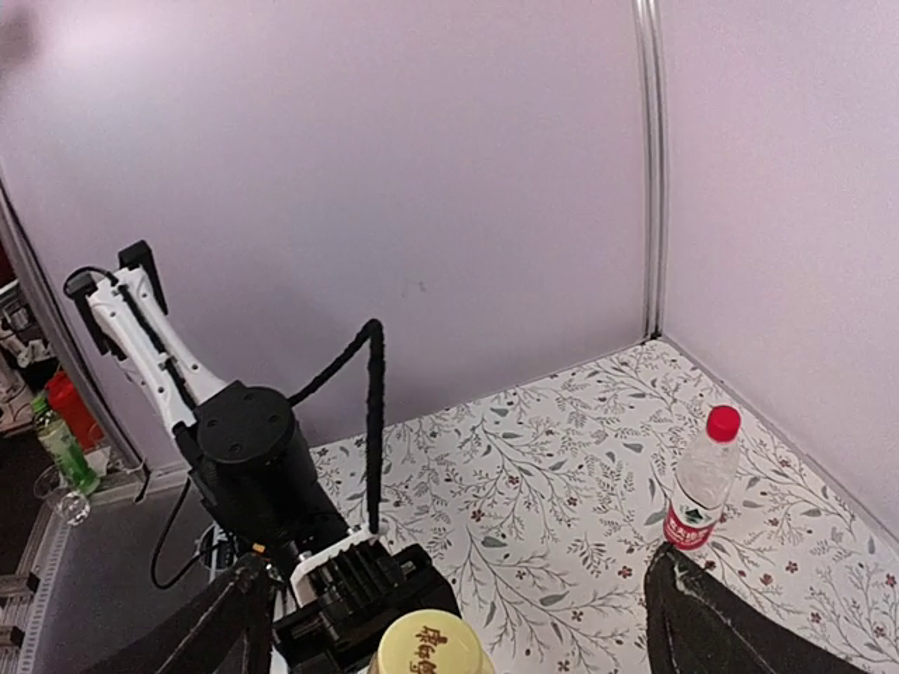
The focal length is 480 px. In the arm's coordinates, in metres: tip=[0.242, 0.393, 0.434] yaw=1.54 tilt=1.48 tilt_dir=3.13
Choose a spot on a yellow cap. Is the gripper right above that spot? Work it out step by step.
Yellow cap: at (429, 642)
Going straight down, the gripper lands at: (479, 641)
Gap right in the picture ≈ -0.014 m
Gap up in the picture ≈ 0.001 m
Picture right, in the arm's axes = (cos(yaw), sin(yaw)) = (cos(1.54), sin(1.54)) = (0.031, 1.000)
Picture up, in the arm's axes = (-sin(yaw), cos(yaw)) = (-1.000, 0.031)
Move = gap right × picture right + gap up × picture up = -0.014 × (0.031, 1.000) + 0.001 × (-1.000, 0.031) = (-0.001, -0.014) m
New position = tip + move = (0.242, 0.393) + (-0.001, -0.014) = (0.241, 0.379) m
Length of the move = √((-0.001)² + (-0.014)²) = 0.014 m
Lined up (within 0.02 m)? 0.014 < 0.02, so yes
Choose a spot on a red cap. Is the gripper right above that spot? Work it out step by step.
Red cap: at (722, 427)
Going straight down, the gripper lands at: (479, 641)
Gap right in the picture ≈ 0.206 m
Gap up in the picture ≈ 0.222 m
Picture right, in the arm's axes = (cos(yaw), sin(yaw)) = (cos(1.54), sin(1.54)) = (0.031, 1.000)
Picture up, in the arm's axes = (-sin(yaw), cos(yaw)) = (-1.000, 0.031)
Move = gap right × picture right + gap up × picture up = 0.206 × (0.031, 1.000) + 0.222 × (-1.000, 0.031) = (-0.216, 0.213) m
New position = tip + move = (0.242, 0.393) + (-0.216, 0.213) = (0.026, 0.606) m
Length of the move = √((-0.216)² + 0.213²) = 0.303 m
Lined up (within 0.02 m)? 0.303 ≥ 0.02, so no
